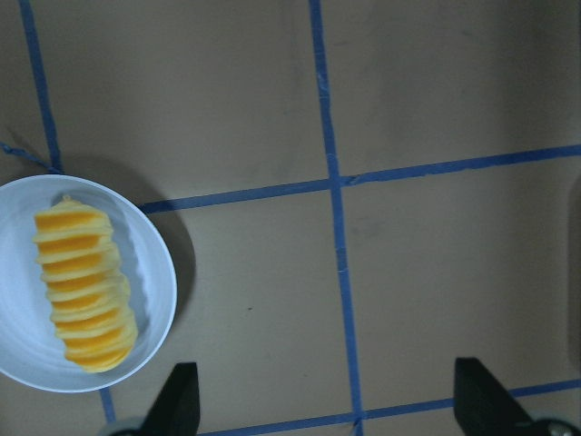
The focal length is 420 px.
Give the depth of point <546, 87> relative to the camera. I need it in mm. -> 380
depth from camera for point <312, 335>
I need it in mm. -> 414
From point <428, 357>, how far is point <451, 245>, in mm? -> 116
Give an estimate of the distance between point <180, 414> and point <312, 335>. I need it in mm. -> 302
